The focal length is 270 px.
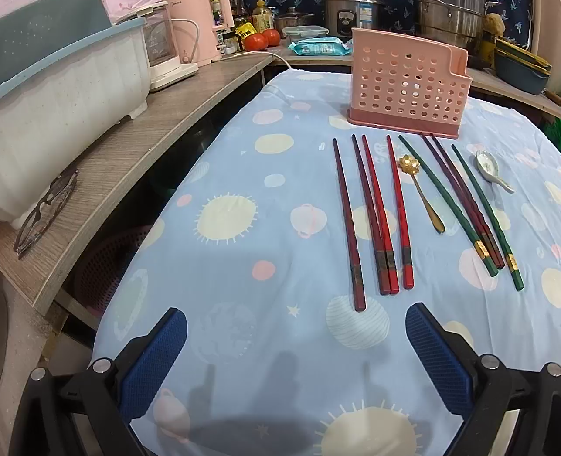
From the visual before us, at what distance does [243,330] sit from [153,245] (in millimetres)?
138

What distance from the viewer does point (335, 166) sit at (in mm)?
309

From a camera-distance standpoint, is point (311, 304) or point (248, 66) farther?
point (248, 66)

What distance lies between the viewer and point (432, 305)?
0.606 ft

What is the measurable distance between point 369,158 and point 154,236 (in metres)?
0.267

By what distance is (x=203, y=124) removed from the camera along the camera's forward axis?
0.524 m

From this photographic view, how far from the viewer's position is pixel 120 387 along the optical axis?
5.8 cm

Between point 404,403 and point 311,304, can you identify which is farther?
point 311,304

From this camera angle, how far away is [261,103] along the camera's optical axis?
1.495 ft

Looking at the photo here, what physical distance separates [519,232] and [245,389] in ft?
1.048

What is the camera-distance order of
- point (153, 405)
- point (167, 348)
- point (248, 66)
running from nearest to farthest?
point (167, 348) → point (153, 405) → point (248, 66)

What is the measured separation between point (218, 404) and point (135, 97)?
46.6cm

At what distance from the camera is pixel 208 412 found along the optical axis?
150mm

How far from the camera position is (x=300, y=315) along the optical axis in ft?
0.642

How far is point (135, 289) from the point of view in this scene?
22.5 cm

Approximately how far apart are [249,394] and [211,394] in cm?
2.8

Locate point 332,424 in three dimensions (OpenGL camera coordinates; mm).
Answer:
(32, -128, -138)

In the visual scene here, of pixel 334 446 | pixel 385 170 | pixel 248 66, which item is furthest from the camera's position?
pixel 248 66

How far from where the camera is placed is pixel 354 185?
28.6 cm

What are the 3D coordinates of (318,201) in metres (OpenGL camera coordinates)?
(0.039, 0.028, -0.274)

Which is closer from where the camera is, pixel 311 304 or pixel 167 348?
pixel 167 348

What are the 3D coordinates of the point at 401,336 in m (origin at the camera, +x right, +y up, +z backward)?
(0.089, -0.081, -0.173)

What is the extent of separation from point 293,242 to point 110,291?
50.0cm
